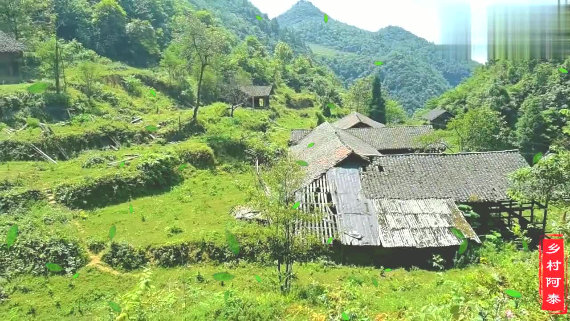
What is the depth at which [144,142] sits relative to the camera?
1068 inches

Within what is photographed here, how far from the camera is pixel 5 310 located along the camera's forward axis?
11.8 meters

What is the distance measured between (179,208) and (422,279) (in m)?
11.8

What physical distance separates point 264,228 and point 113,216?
862 centimetres

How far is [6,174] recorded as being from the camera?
19.0 metres

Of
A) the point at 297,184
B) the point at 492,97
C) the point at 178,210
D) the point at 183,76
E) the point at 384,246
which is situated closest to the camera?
the point at 297,184

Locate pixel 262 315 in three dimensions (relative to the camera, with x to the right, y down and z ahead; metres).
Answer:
(-0.44, 3.00, 7.67)

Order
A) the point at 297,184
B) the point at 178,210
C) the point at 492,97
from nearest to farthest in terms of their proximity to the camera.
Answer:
the point at 297,184, the point at 178,210, the point at 492,97

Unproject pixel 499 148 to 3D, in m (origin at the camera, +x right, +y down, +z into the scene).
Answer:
(22.58, -1.29, 41.66)

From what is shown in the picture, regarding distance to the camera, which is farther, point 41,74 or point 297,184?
point 41,74

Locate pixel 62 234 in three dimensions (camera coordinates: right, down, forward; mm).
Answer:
(-8633, 2860, 15352)

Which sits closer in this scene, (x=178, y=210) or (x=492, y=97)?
(x=178, y=210)

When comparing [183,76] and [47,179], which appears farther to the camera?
[183,76]

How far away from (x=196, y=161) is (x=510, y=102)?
44.2 meters

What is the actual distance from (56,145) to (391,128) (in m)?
27.9

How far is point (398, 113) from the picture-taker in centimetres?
6788

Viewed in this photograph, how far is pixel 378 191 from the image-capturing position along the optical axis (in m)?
19.4

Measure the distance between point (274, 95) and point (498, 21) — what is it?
182 feet

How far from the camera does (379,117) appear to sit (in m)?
60.3

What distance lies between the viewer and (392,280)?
1412 centimetres

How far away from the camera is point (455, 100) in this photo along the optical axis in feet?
227

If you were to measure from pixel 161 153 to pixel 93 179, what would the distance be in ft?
15.6

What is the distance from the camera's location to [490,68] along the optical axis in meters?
71.5
